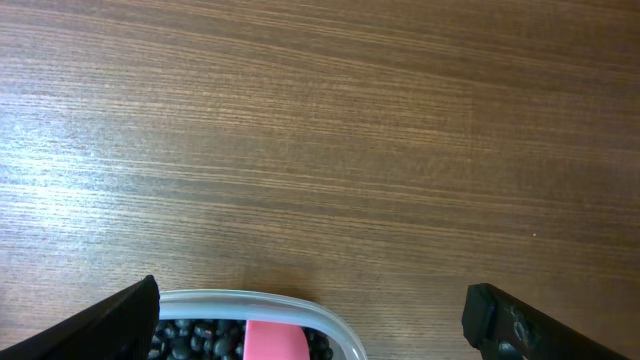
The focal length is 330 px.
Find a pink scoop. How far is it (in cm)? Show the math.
Location: (274, 340)
Endpoints: (245, 340), (306, 340)
Apparent size = 306 − 245 = 61 px
Real size ≈ 3.3 cm
Distance from the camera = focal length × real size / apparent size = 330 × 3.3 / 61 = 17.9 cm
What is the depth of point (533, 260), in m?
0.250
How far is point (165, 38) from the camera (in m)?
0.245
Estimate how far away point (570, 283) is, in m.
0.251
